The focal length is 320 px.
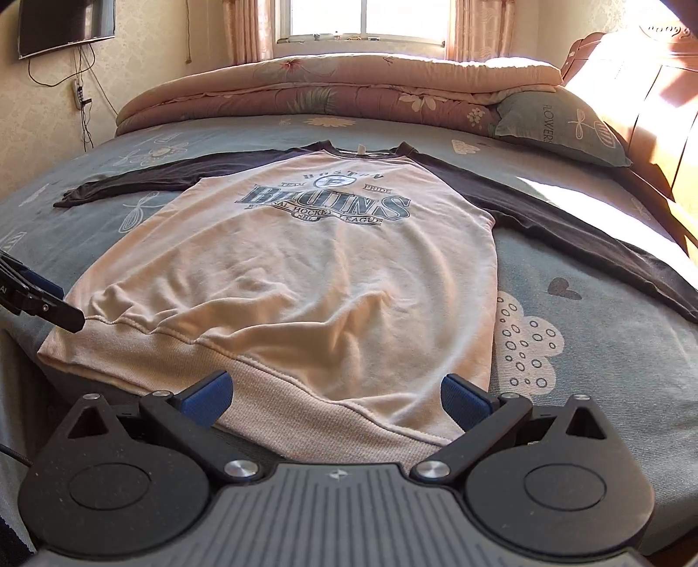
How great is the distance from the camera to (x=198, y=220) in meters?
0.373

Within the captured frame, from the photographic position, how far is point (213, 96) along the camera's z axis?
101.2 centimetres

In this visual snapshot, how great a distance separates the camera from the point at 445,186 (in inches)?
17.65

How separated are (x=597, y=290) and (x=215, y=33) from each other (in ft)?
10.172

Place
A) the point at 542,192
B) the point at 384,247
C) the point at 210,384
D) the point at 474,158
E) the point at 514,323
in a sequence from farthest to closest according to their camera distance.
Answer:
the point at 474,158
the point at 542,192
the point at 384,247
the point at 514,323
the point at 210,384

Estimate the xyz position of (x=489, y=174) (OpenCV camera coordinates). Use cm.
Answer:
(28.1, -23.4, 52.4)

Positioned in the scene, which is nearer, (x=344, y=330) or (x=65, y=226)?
(x=344, y=330)

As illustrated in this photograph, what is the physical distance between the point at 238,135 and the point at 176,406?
0.820 m

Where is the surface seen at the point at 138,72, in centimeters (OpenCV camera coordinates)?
(-138.8, -158.5, 151.3)

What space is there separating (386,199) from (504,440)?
378mm

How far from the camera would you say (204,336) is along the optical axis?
0.216m

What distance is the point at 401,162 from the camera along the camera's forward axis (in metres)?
0.515

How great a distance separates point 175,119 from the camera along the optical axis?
3.528 feet

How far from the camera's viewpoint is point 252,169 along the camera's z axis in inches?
20.49

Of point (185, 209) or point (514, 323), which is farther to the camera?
point (185, 209)

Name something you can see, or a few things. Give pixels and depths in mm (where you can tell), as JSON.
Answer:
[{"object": "grey pillow", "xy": [562, 126], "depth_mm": 636}, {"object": "bed", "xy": [567, 305], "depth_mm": 258}, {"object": "cream raglan sweatshirt", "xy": [313, 284], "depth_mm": 279}, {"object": "folded pink floral quilt", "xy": [340, 92], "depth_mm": 897}, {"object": "wall-mounted screen", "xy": [65, 24]}]

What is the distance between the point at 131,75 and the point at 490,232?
95.40 inches

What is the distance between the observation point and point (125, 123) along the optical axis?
113.9cm
